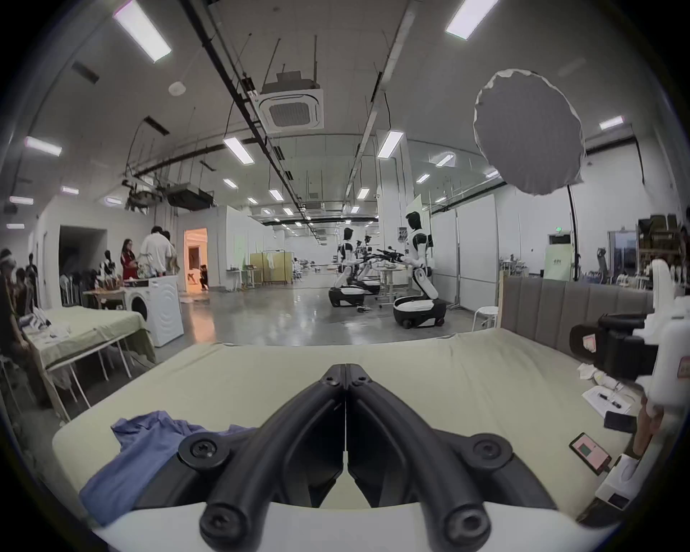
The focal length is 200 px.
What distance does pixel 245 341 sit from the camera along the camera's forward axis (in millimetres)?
2401

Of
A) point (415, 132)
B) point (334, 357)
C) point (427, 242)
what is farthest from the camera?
point (415, 132)

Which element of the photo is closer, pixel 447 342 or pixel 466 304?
pixel 447 342

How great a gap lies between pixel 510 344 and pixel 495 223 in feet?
7.061

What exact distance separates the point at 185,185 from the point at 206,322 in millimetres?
4553

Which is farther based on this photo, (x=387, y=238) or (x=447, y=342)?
(x=387, y=238)

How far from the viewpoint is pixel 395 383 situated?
27.18 inches

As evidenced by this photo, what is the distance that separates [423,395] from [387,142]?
459.1 cm

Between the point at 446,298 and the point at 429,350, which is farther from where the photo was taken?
the point at 446,298

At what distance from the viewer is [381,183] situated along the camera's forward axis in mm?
5949

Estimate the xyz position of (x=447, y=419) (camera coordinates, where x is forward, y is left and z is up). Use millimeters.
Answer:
(452, -297, -417)

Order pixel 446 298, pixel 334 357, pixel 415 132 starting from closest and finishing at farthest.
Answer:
1. pixel 334 357
2. pixel 446 298
3. pixel 415 132

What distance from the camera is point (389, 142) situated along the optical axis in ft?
12.235

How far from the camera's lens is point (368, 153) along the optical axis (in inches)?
255.04

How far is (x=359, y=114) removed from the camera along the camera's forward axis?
4.679m

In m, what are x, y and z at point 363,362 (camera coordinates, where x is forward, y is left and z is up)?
(0.884, -0.085, -0.393)

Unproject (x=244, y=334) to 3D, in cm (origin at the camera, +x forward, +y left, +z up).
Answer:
(264.5, 145.3, -82.4)

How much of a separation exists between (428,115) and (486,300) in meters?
5.492

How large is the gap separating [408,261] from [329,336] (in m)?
1.399

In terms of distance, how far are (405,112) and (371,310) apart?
5.554 meters

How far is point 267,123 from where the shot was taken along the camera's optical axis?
260.7 centimetres

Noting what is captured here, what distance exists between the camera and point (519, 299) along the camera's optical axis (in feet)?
3.063

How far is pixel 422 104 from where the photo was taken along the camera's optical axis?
13.167 ft
